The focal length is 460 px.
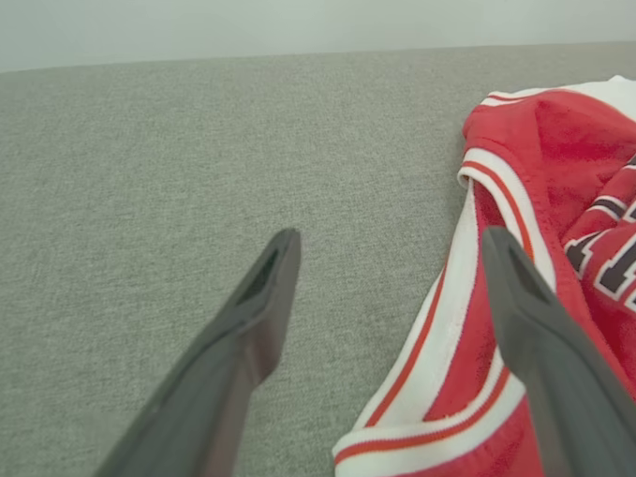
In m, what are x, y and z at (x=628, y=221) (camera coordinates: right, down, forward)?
(0.110, -0.005, 0.150)

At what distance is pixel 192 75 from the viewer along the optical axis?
32.7 cm

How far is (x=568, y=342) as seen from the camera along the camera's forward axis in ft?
0.23

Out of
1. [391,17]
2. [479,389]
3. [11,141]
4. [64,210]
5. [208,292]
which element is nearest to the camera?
[479,389]

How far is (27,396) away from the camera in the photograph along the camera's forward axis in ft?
0.54

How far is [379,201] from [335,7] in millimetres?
356

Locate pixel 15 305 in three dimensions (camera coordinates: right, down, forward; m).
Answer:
(-0.112, 0.024, 0.188)

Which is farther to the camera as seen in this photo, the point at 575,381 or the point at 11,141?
the point at 11,141

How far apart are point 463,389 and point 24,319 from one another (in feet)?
0.52

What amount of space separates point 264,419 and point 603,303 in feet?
0.38

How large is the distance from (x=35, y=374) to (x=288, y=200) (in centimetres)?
11.3

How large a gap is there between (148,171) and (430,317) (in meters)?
0.16

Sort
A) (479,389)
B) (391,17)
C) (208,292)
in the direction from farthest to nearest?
(391,17), (208,292), (479,389)

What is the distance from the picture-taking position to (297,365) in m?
0.16

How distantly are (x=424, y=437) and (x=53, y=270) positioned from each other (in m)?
0.16

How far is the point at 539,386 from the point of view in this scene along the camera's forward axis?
0.230 feet

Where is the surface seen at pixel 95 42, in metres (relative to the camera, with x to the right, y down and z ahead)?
(-0.226, -0.200, 0.480)

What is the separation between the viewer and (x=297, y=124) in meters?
0.27

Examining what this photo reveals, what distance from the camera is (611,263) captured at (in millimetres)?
141

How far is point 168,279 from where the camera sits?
19.1cm

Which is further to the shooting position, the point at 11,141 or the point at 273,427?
the point at 11,141

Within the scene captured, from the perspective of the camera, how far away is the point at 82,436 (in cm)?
15.5
